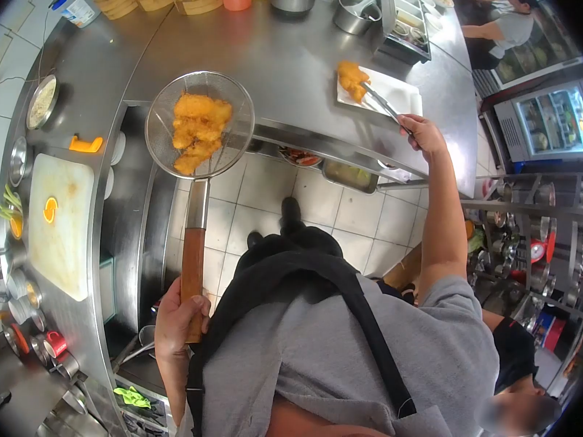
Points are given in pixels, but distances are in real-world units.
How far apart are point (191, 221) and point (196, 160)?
129mm

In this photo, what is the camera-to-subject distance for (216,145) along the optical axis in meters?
0.427

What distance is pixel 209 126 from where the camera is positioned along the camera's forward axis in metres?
0.412

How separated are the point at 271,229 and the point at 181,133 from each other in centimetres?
96.4

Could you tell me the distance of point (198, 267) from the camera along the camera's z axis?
1.136 ft

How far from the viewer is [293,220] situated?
1252 mm

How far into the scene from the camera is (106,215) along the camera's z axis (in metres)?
0.717

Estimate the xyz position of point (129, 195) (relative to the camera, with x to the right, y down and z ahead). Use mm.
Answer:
(-668, -95, 750)

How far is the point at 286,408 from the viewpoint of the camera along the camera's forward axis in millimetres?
141

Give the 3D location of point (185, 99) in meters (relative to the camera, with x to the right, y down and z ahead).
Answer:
(-0.204, -0.234, 0.357)

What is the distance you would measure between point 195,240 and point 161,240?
0.870 m

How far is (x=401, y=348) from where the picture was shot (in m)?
0.165

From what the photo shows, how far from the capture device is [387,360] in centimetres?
15.4

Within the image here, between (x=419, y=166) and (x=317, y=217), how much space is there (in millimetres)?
871

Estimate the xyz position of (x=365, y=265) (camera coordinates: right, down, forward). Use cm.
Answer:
(49.7, 31.2, 142.0)

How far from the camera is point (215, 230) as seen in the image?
4.284 ft

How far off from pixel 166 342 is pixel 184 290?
0.094m

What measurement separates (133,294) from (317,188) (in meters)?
1.149
